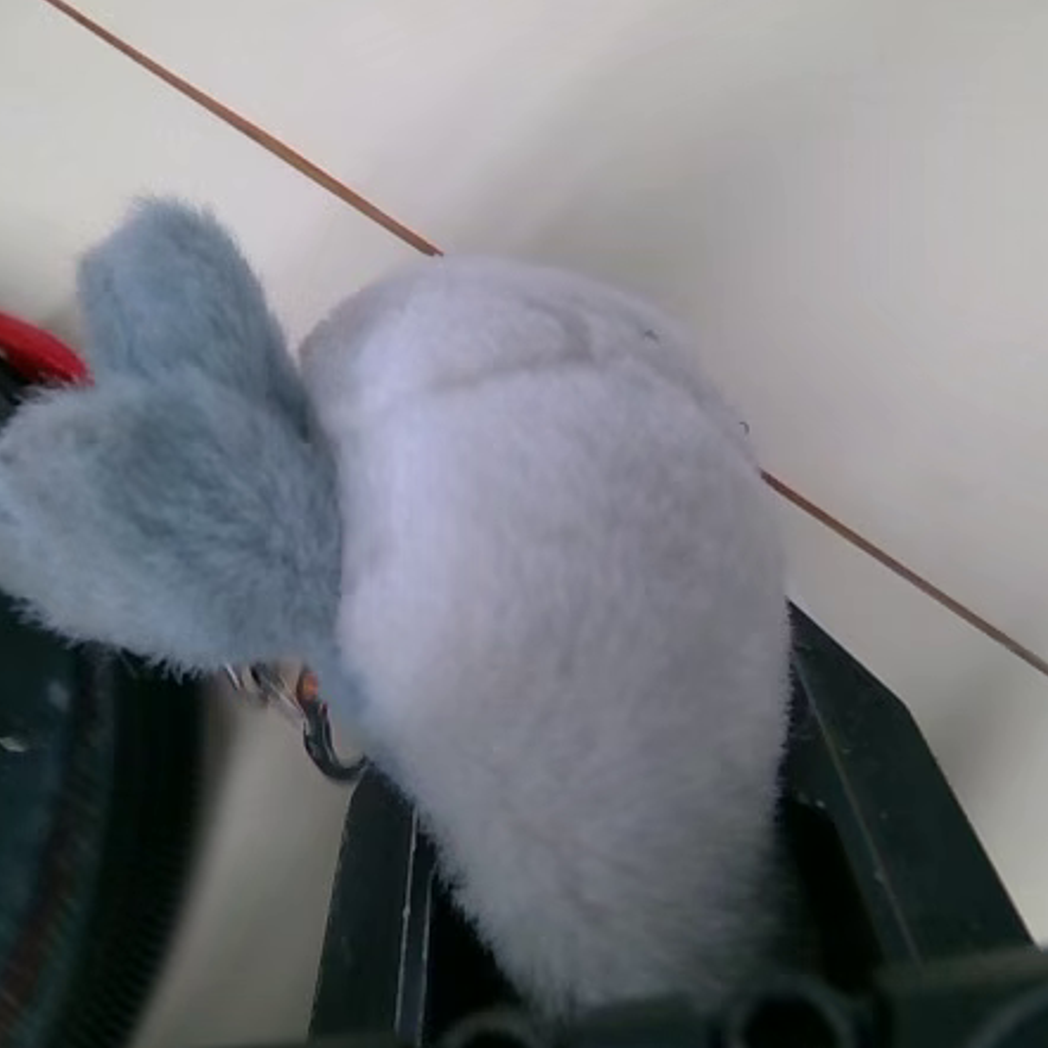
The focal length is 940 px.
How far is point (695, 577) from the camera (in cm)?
6.1
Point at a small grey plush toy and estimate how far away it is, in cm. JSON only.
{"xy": [541, 653], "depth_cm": 5.7}
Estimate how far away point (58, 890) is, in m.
0.112
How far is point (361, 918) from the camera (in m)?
0.062
